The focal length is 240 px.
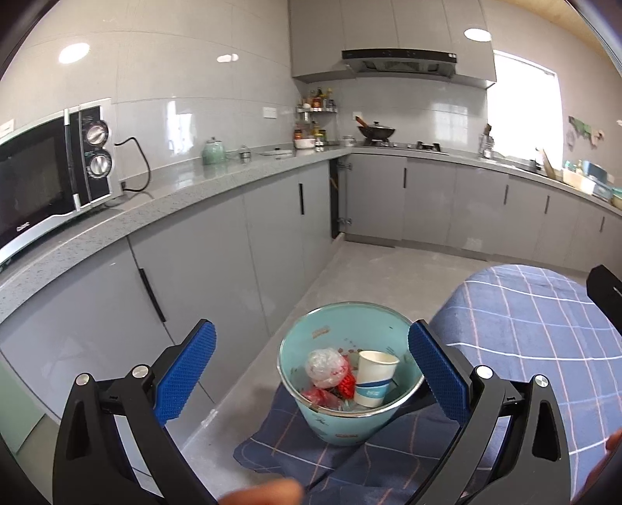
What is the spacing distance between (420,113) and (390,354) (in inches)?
85.64

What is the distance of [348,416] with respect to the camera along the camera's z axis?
22.7cm

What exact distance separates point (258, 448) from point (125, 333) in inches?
14.59

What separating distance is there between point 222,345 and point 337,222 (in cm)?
146.6

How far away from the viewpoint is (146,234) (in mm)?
421

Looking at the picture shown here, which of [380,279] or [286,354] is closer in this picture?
[286,354]

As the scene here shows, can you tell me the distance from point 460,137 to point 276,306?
210.3 centimetres

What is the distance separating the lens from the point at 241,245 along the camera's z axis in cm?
74.6

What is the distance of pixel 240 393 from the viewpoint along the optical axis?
79.3 centimetres

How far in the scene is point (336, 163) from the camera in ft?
5.731

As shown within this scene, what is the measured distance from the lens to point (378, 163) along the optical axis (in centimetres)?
161.2

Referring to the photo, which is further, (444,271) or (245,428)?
(444,271)

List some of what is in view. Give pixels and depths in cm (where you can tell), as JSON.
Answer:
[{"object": "crumpled clear plastic bag", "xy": [325, 361]}, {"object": "microwave", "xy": [47, 179]}, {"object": "light teal trash bin", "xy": [342, 334], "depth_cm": 44.2}, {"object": "blue plaid cloth", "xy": [537, 323]}, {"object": "green kettle", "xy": [213, 152], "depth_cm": 109.0}, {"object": "blue band", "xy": [375, 379]}]

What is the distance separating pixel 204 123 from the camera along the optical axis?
3.570 ft

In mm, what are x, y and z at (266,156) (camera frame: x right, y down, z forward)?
(-220, -487, 1098)

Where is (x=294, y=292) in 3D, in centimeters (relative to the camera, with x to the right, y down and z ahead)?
(-8.7, 18.4, 120.4)

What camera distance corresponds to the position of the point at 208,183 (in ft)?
1.760

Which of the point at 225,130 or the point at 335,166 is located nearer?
the point at 225,130
